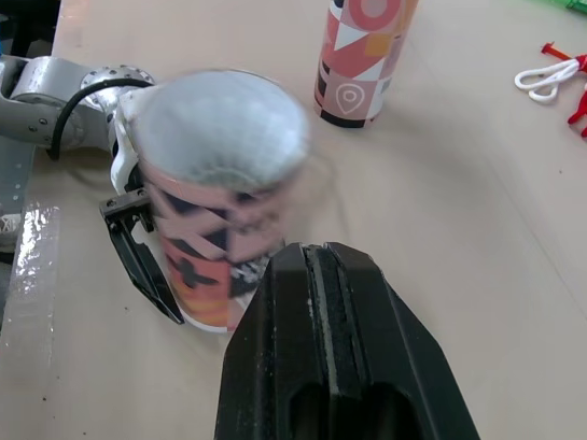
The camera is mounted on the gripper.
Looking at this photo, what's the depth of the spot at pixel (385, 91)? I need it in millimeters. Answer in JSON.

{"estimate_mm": 374}

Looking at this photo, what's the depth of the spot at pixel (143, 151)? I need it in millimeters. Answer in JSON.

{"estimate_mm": 153}

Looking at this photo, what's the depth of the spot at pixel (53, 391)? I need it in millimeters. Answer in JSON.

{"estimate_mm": 226}

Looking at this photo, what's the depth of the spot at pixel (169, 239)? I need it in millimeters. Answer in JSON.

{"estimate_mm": 185}

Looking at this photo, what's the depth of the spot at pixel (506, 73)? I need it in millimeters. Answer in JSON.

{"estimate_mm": 468}

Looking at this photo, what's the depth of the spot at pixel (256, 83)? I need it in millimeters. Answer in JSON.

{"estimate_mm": 175}

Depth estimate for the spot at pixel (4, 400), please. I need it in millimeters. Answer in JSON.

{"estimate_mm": 221}

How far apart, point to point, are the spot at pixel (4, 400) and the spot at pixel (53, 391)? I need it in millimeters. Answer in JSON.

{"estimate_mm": 25}

